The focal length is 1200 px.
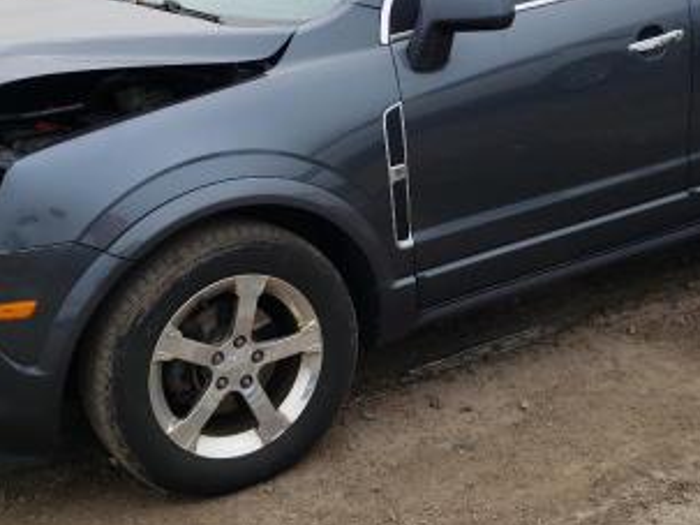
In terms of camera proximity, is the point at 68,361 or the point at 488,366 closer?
the point at 68,361

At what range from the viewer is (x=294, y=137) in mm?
3337

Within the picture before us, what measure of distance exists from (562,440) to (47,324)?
1596mm

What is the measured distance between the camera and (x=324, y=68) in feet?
11.3

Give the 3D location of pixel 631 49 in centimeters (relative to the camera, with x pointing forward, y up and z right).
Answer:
(389, 70, 93)

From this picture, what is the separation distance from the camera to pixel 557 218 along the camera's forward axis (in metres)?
3.90

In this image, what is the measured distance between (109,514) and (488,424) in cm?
119

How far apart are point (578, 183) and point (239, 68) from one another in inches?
47.6

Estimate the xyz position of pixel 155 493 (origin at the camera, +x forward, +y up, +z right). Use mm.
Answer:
(3532, -657, -553)

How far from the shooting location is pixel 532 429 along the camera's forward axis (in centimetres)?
380

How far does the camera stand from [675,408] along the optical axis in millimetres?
3887

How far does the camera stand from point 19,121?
349 cm

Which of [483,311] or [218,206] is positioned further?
[483,311]

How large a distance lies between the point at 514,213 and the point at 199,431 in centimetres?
119

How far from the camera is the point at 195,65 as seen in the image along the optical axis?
3.35 meters

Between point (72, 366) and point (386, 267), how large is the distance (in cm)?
94

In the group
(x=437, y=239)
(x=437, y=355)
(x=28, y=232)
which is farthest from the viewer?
(x=437, y=355)

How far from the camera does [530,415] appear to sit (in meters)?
3.88

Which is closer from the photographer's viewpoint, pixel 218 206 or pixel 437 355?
pixel 218 206

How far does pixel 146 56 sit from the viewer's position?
3322mm

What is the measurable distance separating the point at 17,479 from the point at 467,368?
1523 mm

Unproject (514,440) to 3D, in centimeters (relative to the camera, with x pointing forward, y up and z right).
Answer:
(373, -54, 51)

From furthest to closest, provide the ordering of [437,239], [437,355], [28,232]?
[437,355] → [437,239] → [28,232]
